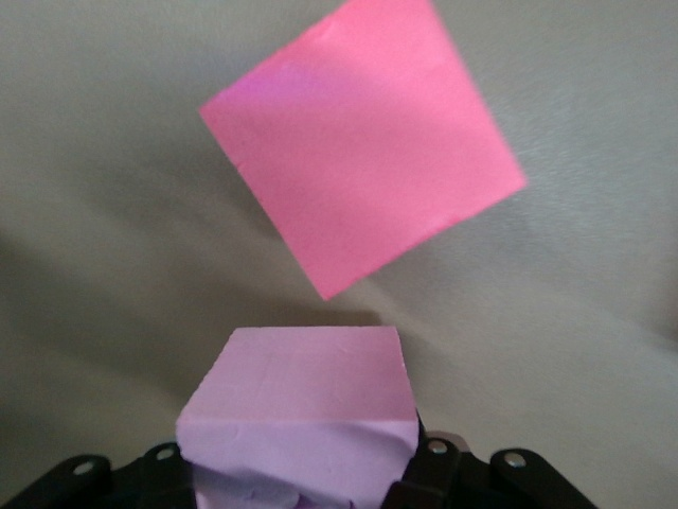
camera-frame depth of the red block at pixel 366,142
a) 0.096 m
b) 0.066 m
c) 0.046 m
a) 0.096 m

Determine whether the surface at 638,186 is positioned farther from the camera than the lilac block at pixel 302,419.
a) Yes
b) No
a) Yes

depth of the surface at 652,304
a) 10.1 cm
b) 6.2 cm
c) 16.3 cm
c) 16.3 cm

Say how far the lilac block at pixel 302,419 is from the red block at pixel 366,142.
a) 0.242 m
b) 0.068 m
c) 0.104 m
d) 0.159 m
b) 0.068 m

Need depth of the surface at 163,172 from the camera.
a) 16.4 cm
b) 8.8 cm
a) 16.4 cm

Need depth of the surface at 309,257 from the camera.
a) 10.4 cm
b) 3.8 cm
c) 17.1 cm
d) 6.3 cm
a) 10.4 cm

